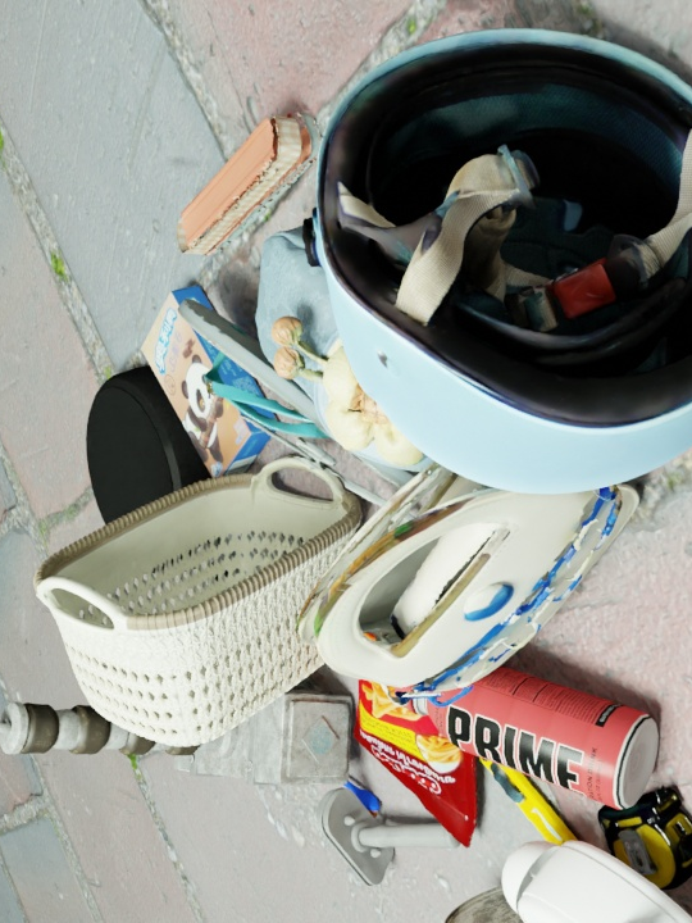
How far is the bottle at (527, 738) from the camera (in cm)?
78.2
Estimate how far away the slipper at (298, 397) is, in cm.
89.1
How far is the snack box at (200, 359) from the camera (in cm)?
102.4
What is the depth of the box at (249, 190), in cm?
90.9
